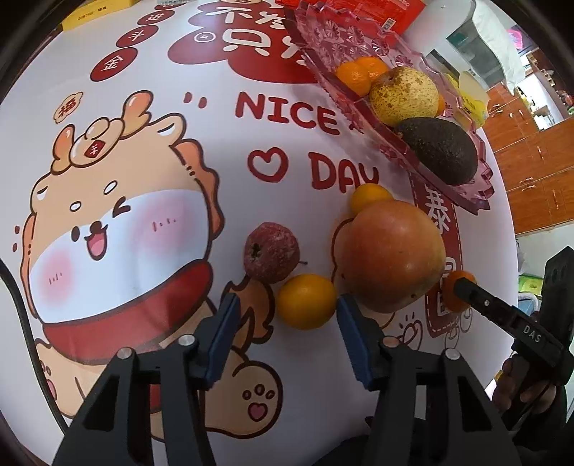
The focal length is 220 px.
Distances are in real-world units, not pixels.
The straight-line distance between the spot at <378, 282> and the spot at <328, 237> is 5.5 centimetres.
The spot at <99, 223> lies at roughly 10.5 centimetres from the camera.
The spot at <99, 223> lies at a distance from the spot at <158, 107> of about 9.9 centimetres.
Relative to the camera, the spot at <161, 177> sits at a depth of 12.3 centimetres.
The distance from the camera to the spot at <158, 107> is 12.8 centimetres.
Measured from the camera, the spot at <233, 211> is 13.5 centimetres away.
